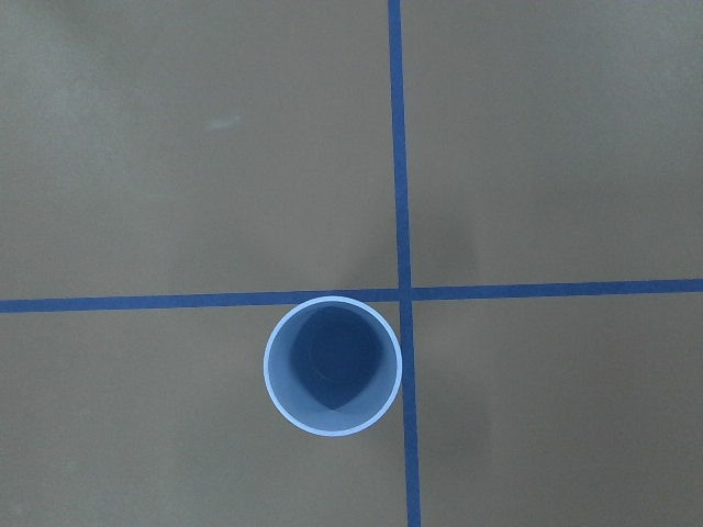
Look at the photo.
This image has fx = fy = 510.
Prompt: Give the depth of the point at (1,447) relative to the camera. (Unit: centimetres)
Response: about 40.4 cm

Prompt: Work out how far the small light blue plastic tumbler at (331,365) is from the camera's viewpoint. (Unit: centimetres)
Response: about 39.7 cm

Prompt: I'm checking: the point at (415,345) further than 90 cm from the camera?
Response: nope

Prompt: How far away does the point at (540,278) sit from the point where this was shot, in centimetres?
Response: about 40.0 cm

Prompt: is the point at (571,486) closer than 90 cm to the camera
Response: yep

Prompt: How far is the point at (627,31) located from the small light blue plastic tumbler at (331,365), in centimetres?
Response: about 36.0 cm

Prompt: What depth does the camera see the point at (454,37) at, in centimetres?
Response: about 41.7 cm

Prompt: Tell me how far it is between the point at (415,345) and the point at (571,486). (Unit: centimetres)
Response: about 15.9 cm

